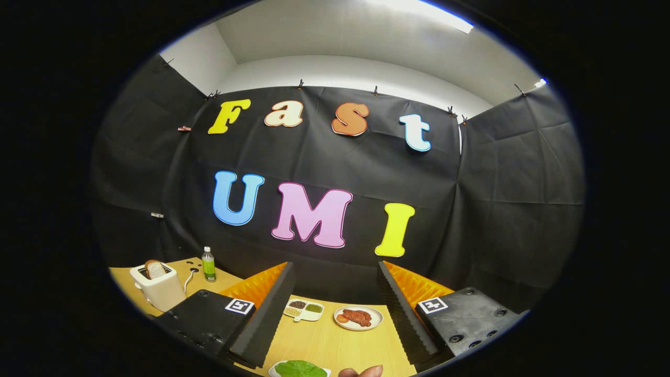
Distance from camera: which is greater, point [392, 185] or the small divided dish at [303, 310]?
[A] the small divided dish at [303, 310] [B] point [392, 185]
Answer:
[B]
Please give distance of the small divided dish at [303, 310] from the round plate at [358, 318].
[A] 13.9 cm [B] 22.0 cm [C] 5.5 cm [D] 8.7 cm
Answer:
[B]
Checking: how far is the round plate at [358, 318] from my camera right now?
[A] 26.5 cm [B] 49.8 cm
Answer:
[B]
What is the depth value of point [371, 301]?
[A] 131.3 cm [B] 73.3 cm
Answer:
[B]
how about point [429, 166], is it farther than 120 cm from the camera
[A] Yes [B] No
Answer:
[B]
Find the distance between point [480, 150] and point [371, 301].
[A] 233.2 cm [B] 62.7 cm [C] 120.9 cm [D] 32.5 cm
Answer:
[C]
